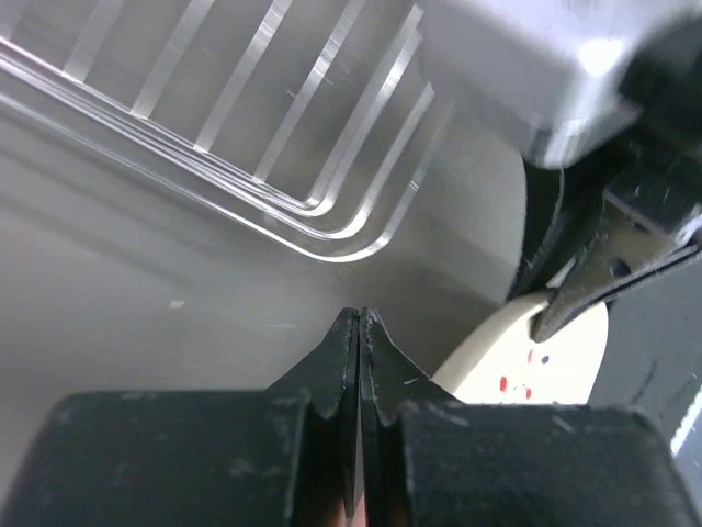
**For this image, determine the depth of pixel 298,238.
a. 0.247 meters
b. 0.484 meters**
a. 0.247 meters

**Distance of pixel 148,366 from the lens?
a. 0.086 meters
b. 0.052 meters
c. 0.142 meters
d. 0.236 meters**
d. 0.236 meters

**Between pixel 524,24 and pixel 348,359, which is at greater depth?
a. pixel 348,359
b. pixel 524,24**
a. pixel 348,359

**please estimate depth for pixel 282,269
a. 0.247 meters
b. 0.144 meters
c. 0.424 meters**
a. 0.247 meters

